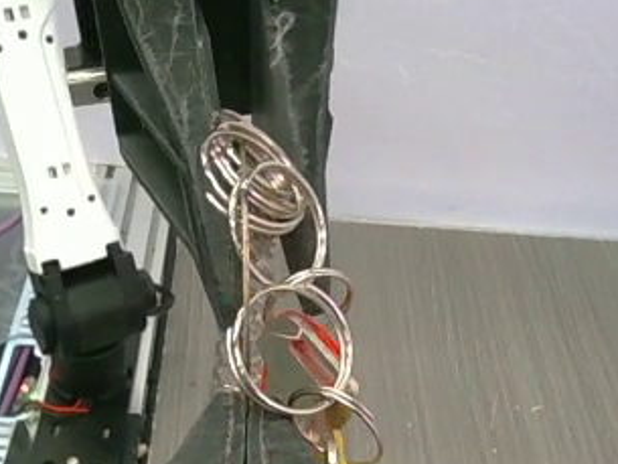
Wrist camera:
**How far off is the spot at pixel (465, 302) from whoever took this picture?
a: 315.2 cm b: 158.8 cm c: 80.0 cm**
c

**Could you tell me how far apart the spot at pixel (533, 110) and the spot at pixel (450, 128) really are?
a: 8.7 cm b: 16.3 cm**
a

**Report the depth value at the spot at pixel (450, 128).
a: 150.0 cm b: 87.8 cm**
b

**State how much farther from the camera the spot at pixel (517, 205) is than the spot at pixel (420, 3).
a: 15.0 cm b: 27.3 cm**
a

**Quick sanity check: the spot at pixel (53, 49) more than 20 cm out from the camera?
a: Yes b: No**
a

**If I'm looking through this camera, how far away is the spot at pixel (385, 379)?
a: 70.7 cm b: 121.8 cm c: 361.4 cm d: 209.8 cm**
a

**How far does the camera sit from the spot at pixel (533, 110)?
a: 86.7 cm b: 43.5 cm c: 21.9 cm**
a

